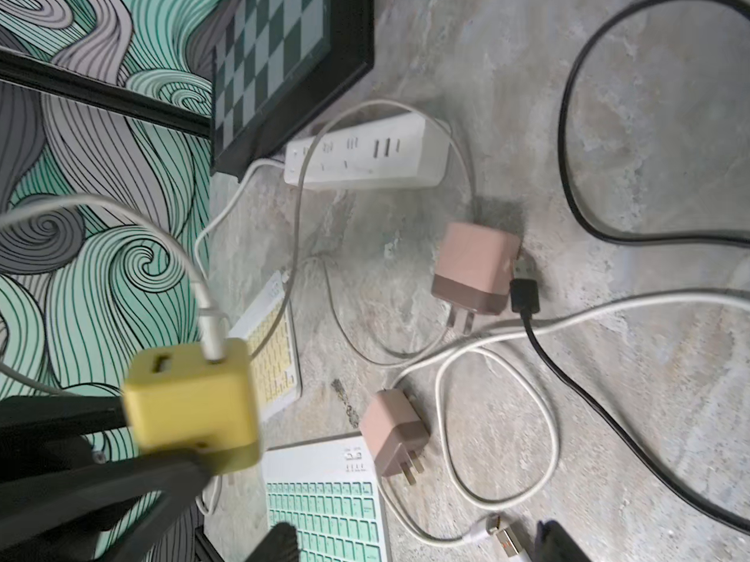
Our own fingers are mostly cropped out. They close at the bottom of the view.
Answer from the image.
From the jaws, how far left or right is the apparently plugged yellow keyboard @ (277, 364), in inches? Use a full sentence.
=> The lateral shift required before the jaws line up with the apparently plugged yellow keyboard @ (277, 364) is 6.2 in left.
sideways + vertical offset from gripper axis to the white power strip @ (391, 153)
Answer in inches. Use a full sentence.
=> In the tool frame, pointing the fingers straight at the white power strip @ (391, 153) calls for a shift of 0.5 in left and 2.4 in up.
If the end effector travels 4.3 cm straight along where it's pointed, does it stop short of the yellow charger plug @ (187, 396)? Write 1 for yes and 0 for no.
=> 1
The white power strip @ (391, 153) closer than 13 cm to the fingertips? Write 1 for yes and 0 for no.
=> 0
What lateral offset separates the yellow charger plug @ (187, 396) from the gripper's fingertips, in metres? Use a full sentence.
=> The TCP must translate sideways to align with the yellow charger plug @ (187, 396), by 0.084 m left.
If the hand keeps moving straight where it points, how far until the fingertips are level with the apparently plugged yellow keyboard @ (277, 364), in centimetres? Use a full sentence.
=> The fingertips would come level with the apparently plugged yellow keyboard @ (277, 364) after a forward move of 33.5 cm.
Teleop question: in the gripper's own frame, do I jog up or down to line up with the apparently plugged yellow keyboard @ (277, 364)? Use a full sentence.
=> In the gripper's frame, the vertical direction toward the apparently plugged yellow keyboard @ (277, 364) is down.
